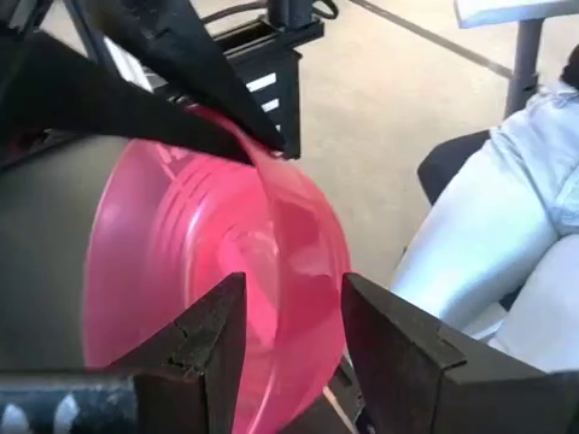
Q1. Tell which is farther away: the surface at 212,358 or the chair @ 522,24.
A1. the chair @ 522,24

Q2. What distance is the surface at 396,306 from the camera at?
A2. 8.3 centimetres

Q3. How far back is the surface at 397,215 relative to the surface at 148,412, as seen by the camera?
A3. 134.7 centimetres

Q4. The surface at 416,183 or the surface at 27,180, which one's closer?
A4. the surface at 27,180

